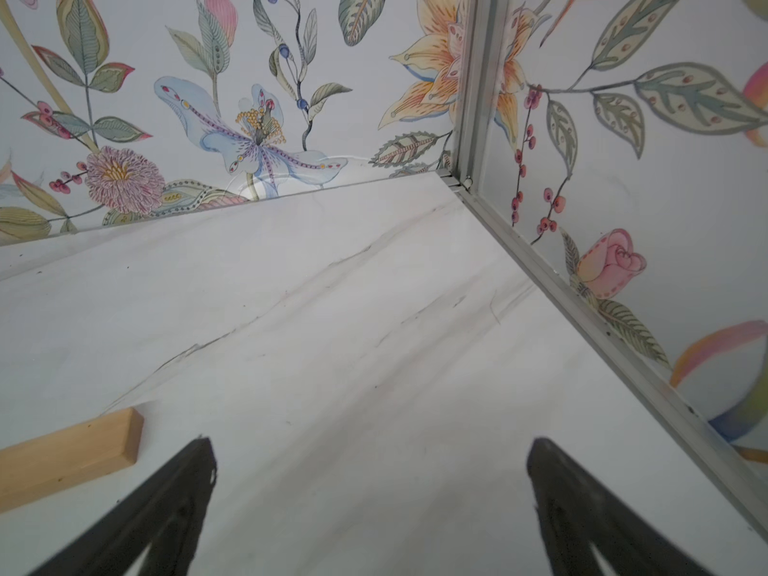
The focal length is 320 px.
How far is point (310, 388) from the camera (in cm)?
22.1
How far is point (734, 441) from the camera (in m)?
0.226
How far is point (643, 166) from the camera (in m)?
0.256
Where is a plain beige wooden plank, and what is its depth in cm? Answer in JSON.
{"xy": [76, 454], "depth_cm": 18.2}
